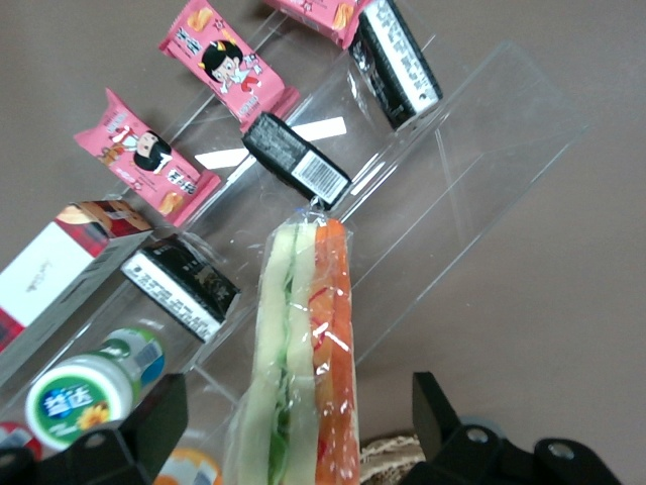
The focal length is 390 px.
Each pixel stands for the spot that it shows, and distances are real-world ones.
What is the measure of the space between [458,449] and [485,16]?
423 millimetres

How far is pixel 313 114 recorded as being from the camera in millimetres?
388

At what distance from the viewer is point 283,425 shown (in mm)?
168

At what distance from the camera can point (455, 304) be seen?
40.9 cm

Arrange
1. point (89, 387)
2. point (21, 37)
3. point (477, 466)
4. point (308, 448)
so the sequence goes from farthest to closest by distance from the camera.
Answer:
point (21, 37)
point (89, 387)
point (308, 448)
point (477, 466)

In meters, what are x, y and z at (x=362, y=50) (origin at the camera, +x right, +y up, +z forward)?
(0.024, 0.132, 0.264)

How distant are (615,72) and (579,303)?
0.24 metres

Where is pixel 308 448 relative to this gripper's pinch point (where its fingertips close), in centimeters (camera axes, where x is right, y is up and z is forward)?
(0.2, -3.4, 1.0)

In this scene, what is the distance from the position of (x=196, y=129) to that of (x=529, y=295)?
1.263ft

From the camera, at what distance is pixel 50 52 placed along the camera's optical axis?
1.239 feet

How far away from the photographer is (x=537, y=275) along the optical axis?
1.342 feet

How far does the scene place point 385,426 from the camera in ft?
1.37

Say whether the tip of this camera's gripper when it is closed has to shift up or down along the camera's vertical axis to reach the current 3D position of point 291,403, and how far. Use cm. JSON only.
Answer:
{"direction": "down", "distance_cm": 1.9}

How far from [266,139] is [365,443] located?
1.115ft

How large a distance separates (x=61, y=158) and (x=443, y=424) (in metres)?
0.43

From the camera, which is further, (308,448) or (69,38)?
(69,38)

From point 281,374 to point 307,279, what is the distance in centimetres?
5.4

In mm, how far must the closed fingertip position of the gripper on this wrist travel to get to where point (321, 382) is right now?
31

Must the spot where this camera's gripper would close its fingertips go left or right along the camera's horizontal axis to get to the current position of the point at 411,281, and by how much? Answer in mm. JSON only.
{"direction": "right", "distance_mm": 97}

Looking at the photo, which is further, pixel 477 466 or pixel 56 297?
pixel 56 297

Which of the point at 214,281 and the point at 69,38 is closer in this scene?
the point at 214,281

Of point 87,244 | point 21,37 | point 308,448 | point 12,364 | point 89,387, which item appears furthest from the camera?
point 21,37

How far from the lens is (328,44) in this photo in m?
0.38

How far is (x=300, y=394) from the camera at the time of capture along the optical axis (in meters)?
0.18

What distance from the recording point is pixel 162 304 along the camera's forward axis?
0.850 feet

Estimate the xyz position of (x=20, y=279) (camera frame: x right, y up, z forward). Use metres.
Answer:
(-0.226, -0.027, 0.283)

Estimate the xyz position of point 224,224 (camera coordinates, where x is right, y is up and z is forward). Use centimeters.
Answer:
(-10.4, 1.8, 39.5)
